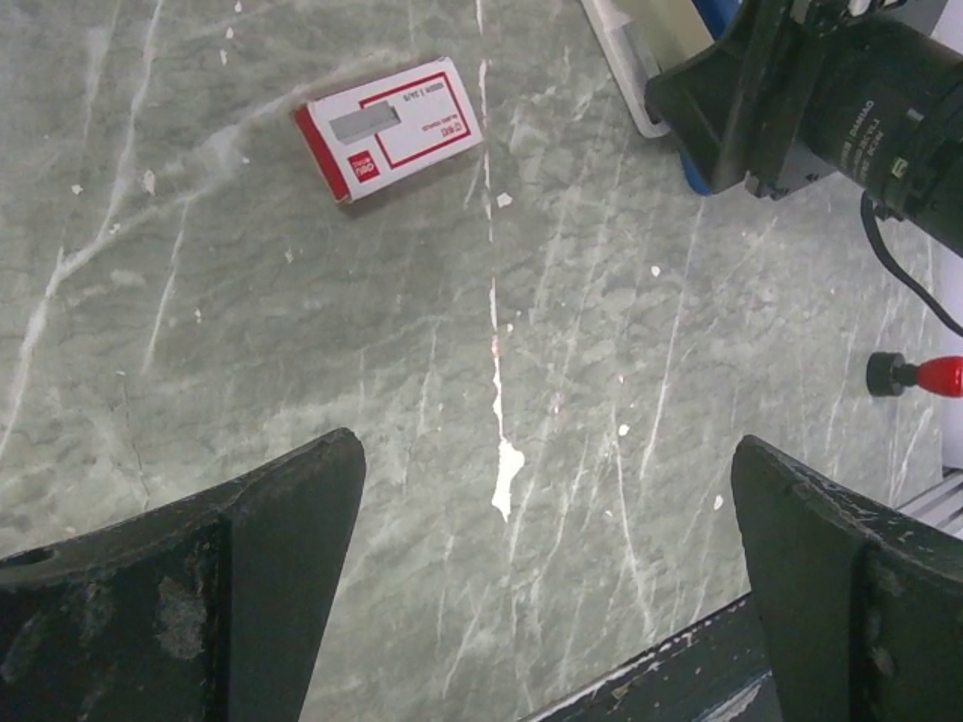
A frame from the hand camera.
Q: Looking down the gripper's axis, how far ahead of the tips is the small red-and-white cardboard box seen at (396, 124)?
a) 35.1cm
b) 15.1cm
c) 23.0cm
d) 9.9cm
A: b)
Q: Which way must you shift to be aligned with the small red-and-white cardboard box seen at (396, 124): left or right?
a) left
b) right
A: a)
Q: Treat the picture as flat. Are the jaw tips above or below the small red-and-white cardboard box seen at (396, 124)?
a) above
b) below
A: b)
